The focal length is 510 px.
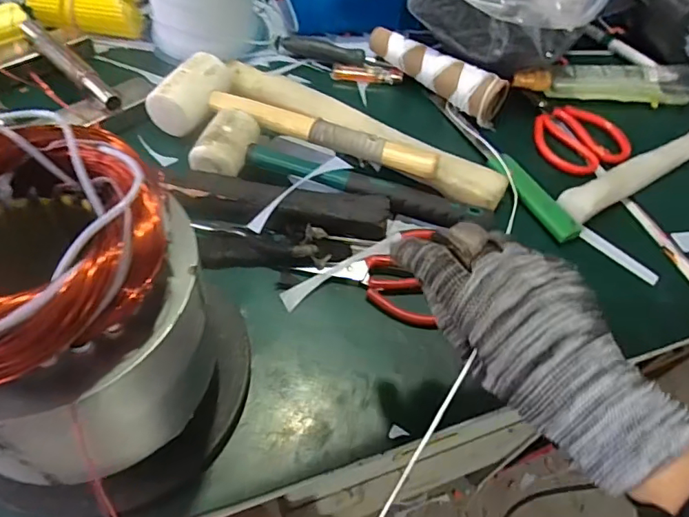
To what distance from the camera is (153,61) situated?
2.086ft

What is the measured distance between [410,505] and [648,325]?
0.712 metres

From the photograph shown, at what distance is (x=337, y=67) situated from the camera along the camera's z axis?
622 mm

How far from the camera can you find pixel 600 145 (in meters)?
0.553

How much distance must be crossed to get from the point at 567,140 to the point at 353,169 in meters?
0.252

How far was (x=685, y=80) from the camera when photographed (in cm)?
60.4

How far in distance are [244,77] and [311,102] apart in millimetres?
84

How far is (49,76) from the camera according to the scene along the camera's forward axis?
57.2cm

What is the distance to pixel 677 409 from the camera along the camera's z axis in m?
0.241

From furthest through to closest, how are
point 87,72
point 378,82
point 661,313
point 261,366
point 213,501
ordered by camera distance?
1. point 378,82
2. point 87,72
3. point 661,313
4. point 261,366
5. point 213,501

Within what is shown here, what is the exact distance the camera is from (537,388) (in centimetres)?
25.1

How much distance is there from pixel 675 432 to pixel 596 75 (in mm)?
482

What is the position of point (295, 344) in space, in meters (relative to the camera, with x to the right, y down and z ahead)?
(-0.039, 0.069, 0.406)

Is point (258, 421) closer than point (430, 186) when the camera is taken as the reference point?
Yes

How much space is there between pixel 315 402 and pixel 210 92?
1.077 feet

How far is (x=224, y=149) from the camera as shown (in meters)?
0.471

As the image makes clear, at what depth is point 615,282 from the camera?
0.469 m

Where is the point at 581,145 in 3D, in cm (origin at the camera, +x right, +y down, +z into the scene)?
(25.9, -12.3, 55.3)

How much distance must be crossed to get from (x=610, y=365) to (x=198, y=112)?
42.9cm

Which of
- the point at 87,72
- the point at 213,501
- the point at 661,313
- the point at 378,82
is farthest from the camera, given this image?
the point at 378,82

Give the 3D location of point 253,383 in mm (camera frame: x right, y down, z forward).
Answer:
(-69, 95, 386)

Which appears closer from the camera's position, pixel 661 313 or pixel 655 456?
pixel 655 456

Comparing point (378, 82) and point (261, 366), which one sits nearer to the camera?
point (261, 366)
